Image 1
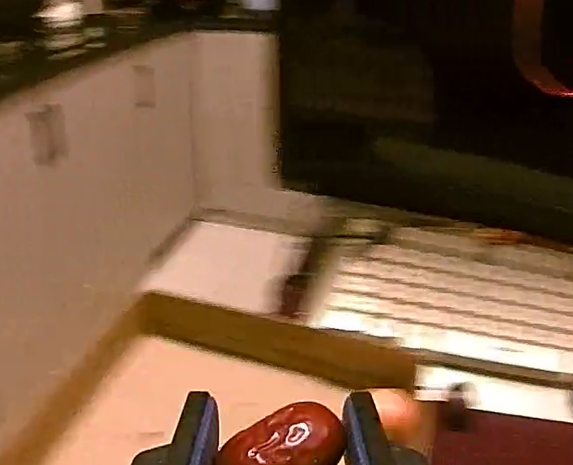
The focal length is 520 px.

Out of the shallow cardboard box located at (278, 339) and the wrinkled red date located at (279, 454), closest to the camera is the wrinkled red date.
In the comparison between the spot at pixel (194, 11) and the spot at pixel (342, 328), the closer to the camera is the spot at pixel (342, 328).
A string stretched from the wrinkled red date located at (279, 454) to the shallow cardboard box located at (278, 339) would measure 23.3 centimetres.
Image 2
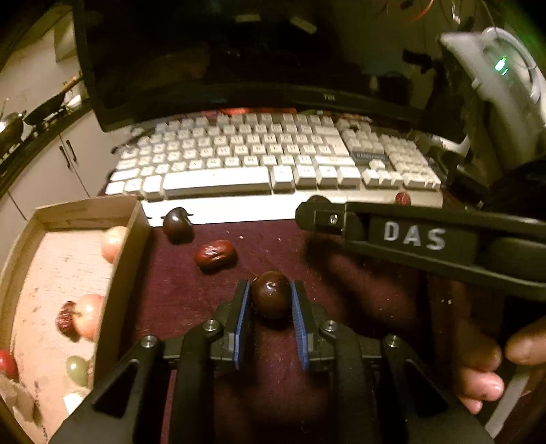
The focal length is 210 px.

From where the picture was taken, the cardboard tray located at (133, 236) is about 13.6 centimetres away.
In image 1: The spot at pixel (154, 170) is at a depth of 153.2 centimetres.
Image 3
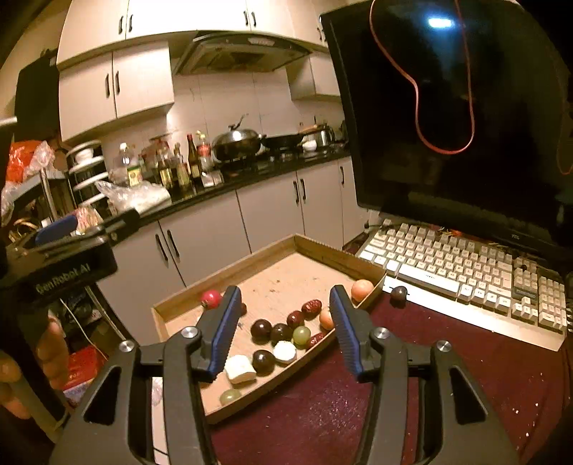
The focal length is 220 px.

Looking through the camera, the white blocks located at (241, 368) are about 19.2 centimetres away.
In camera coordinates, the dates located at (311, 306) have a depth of 27.3 centimetres.
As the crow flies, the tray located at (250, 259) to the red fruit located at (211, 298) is 10.3 centimetres.
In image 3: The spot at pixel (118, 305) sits 71.3 centimetres from the camera.
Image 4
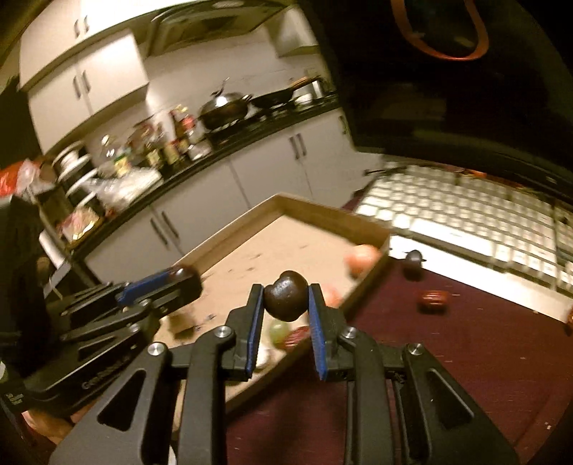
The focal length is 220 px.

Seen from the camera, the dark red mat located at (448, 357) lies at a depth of 11.9 centimetres.
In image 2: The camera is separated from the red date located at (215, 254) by 14.3 centimetres.
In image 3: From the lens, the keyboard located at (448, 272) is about 26.7 centimetres away.
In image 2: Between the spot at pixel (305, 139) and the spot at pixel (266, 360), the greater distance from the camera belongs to the spot at pixel (305, 139).
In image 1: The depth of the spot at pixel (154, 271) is 164.8 centimetres.
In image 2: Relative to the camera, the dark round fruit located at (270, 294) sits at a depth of 11.1 centimetres.
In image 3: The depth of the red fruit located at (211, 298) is 30.1 centimetres.
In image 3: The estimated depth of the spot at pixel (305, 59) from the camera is 128.6 centimetres.
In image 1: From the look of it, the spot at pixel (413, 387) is 30.3 centimetres from the camera.
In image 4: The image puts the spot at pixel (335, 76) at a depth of 27.3 centimetres.
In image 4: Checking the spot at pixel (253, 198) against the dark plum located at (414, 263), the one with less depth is the dark plum located at (414, 263).
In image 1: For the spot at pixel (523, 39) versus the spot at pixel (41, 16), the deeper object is the spot at pixel (41, 16).
